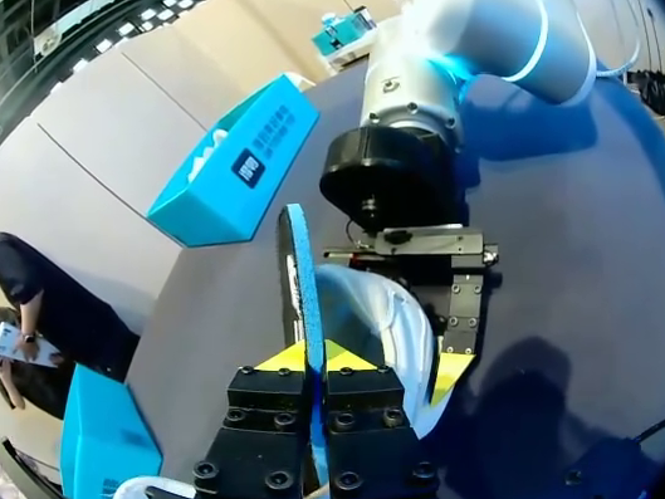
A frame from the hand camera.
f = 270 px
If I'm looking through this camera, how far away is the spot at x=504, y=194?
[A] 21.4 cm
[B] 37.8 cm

[A] 21.4 cm

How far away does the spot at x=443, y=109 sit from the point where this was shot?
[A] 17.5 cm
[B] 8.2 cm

[A] 17.5 cm

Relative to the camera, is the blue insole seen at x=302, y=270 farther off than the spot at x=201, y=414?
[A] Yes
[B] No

[B] No

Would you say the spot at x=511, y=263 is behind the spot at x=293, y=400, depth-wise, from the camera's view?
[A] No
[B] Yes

[B] Yes

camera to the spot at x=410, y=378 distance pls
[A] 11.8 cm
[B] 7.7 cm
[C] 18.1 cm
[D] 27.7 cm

[A] 11.8 cm

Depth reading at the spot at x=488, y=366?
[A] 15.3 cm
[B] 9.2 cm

[A] 15.3 cm

